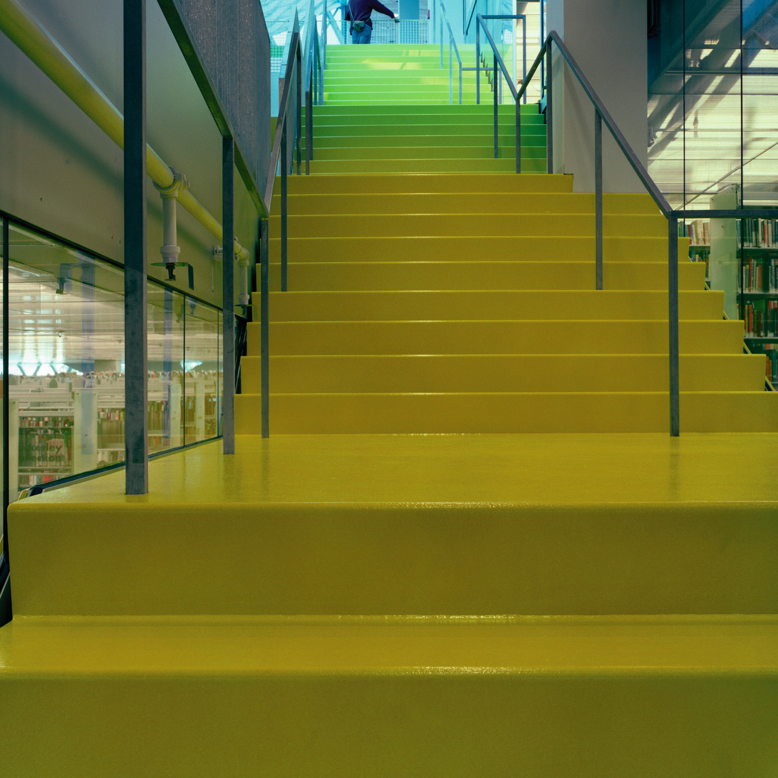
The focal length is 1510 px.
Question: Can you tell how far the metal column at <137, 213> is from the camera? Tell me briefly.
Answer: Roughly 2.87 m.

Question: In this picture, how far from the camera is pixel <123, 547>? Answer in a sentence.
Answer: It's roughly 2.79 m from the lens.

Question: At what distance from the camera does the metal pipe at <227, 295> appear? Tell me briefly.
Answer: Maybe 3.76 m.

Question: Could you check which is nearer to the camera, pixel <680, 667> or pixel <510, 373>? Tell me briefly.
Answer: Looks like pixel <680, 667>.

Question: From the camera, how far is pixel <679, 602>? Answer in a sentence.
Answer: Pixel <679, 602> sits about 2.81 m away.

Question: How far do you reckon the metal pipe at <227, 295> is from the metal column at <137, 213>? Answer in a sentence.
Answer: I'd say 0.93 m.

